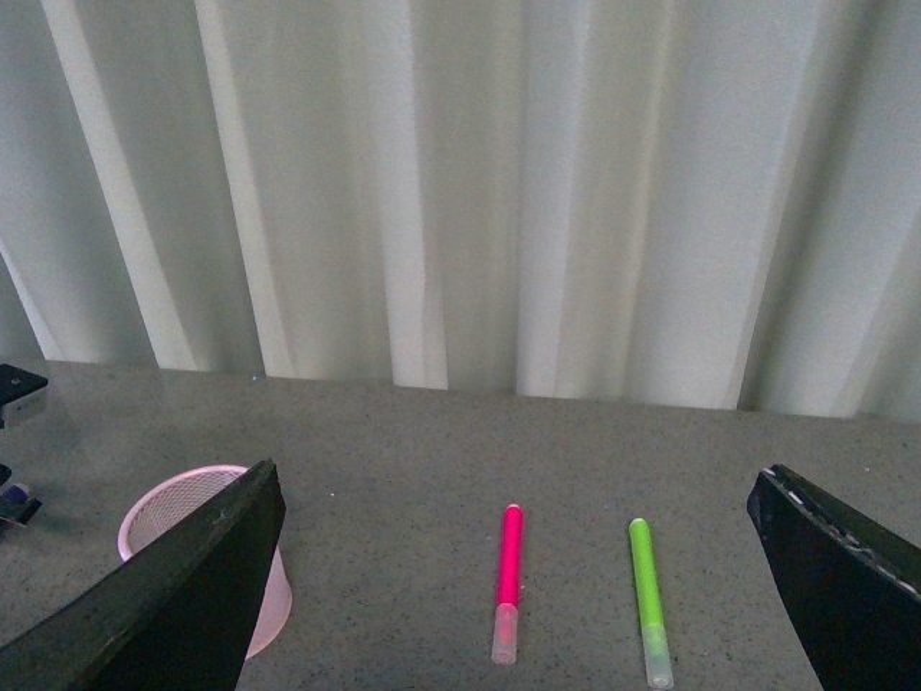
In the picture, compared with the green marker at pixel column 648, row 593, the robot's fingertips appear higher.
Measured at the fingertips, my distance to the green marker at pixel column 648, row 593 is 35.2cm.
